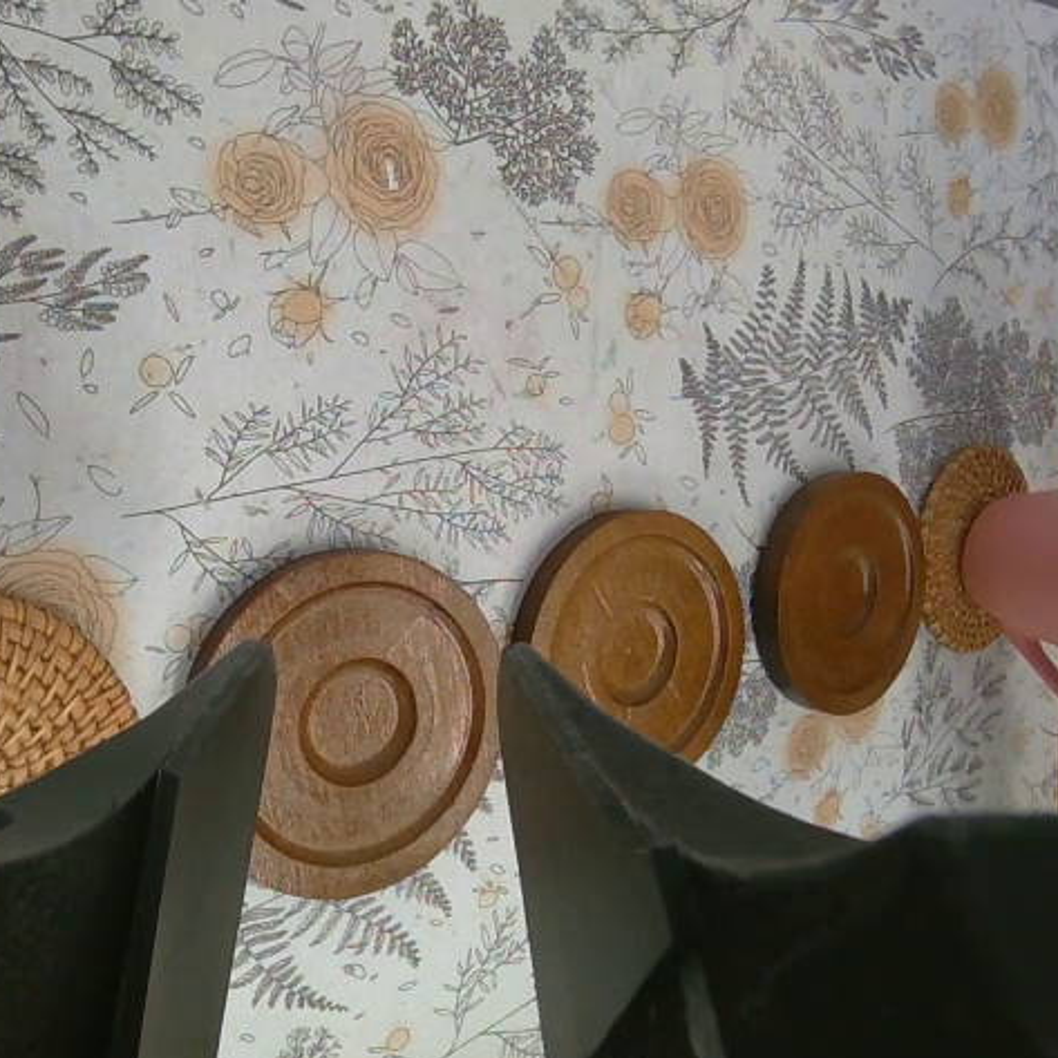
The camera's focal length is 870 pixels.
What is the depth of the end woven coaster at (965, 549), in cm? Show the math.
Real size ≈ 10.2 cm
Opposite edges: (946, 644), (984, 447)
Size in the image = √((984 − 946)² + (644 − 447)²) = 201 px
Depth = focal length × real size ÷ size in the image = 870 × 10.2 ÷ 201 = 44.1 cm
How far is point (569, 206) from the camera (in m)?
0.305
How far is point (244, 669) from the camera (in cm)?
12.8
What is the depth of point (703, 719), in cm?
34.3
